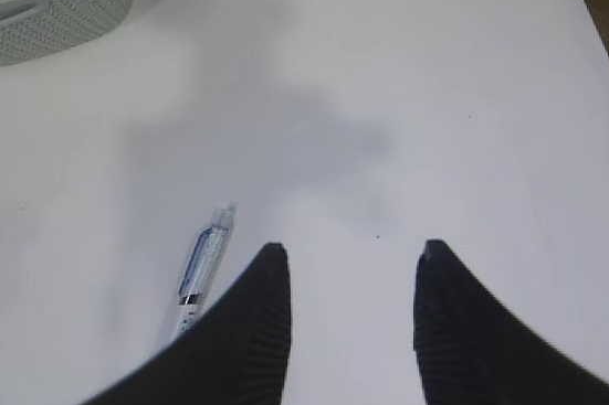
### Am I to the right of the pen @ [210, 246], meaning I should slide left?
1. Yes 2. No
1. Yes

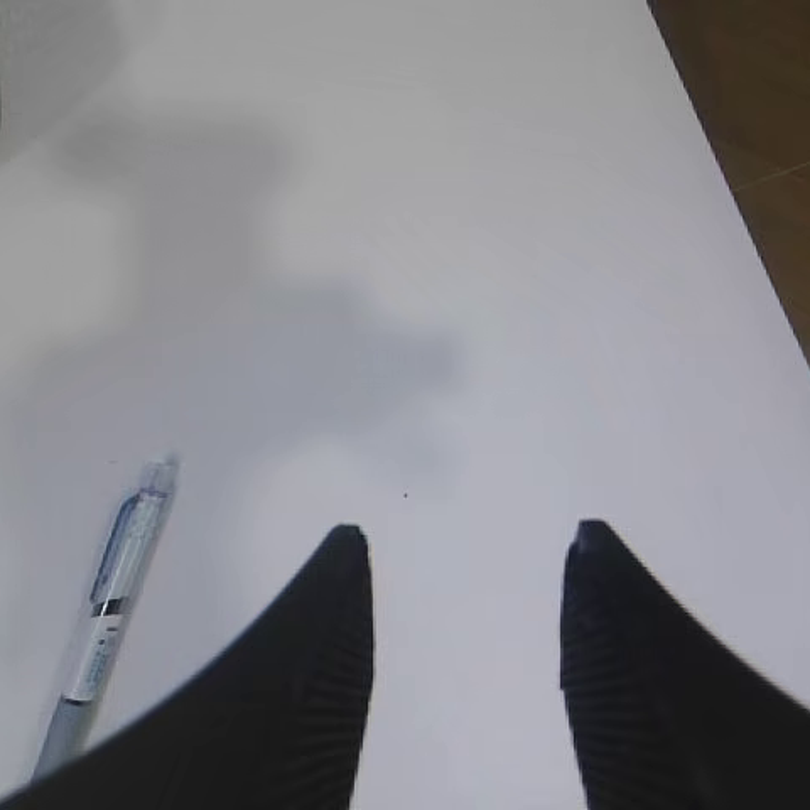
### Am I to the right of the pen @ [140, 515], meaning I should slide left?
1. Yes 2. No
1. Yes

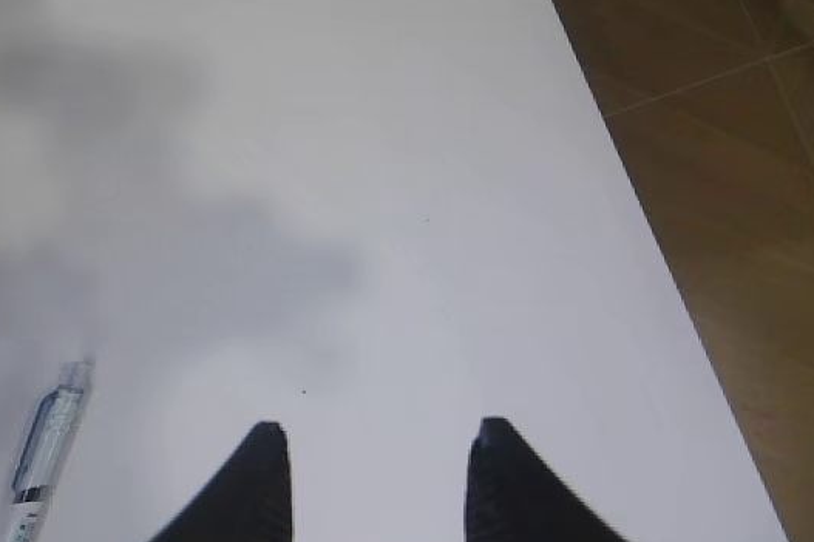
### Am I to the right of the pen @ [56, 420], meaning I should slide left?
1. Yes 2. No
1. Yes

